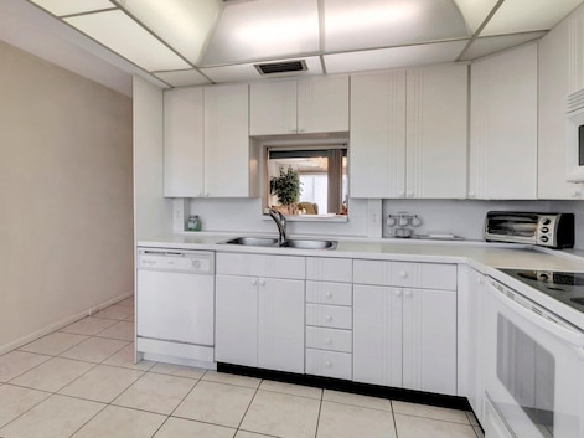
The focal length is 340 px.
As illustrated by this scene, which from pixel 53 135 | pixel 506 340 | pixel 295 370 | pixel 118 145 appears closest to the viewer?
pixel 506 340

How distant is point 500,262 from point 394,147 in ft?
3.56

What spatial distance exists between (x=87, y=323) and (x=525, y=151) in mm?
4044

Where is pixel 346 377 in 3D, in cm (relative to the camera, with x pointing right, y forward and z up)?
(35, 239, -105)

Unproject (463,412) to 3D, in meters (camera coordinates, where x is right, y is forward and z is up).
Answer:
(1.03, 2.28, -1.18)

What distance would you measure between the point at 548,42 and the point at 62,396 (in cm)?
373

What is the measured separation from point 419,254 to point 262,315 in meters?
1.15

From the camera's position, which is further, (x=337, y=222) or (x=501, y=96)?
(x=337, y=222)

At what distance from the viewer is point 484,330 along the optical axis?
1.97 m

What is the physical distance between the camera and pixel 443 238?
285 centimetres

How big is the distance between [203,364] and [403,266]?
1652mm

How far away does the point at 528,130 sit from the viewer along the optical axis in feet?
7.68

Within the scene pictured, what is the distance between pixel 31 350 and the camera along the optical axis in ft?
8.94

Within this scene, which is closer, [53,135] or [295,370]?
[295,370]

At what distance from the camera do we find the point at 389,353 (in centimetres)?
234

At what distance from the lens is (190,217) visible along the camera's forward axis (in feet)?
10.9

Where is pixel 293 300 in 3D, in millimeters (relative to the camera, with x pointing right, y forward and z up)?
(-5, 2439, -567)

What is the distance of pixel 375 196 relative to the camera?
2.78m

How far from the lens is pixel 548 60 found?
2152 mm

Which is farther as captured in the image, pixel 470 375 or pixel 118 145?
pixel 118 145

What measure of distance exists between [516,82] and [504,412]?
6.40 ft

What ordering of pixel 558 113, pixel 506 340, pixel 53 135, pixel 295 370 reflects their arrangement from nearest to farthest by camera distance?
pixel 506 340
pixel 558 113
pixel 295 370
pixel 53 135

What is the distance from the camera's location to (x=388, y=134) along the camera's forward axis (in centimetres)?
271
